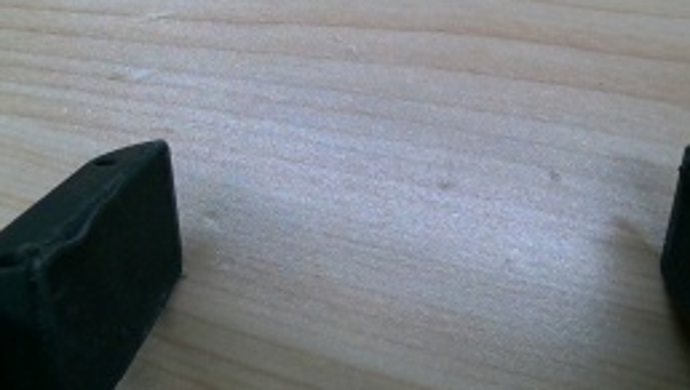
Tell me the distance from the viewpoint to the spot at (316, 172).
approximately 10.8 cm

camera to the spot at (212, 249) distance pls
approximately 10.3 cm

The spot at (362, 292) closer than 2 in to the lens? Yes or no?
no

